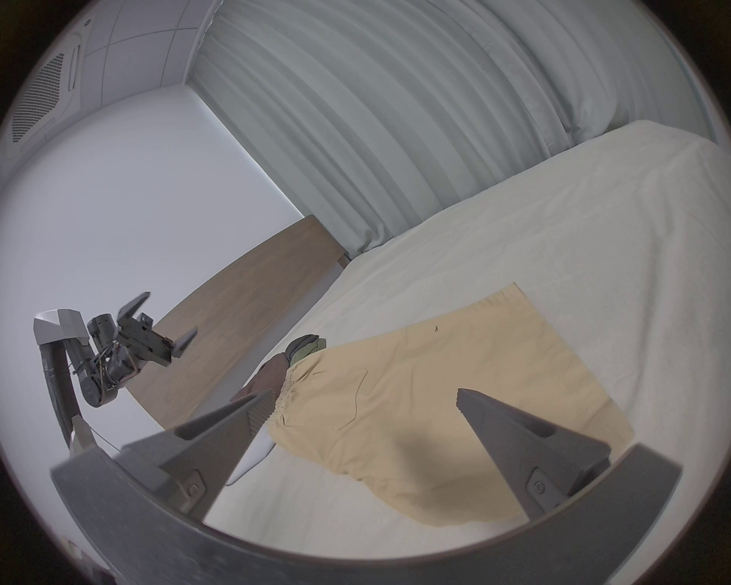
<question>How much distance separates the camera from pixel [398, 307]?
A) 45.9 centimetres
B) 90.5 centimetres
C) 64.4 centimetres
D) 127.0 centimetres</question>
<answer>A) 45.9 centimetres</answer>
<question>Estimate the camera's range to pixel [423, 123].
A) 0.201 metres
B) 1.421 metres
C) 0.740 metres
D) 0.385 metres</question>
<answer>C) 0.740 metres</answer>
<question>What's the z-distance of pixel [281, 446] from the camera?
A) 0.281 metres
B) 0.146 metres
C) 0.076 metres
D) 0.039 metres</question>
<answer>A) 0.281 metres</answer>
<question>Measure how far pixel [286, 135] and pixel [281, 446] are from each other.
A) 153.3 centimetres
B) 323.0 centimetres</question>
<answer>A) 153.3 centimetres</answer>
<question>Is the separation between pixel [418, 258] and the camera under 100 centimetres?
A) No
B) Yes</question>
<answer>B) Yes</answer>
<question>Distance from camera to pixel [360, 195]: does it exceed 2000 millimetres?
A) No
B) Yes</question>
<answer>A) No</answer>
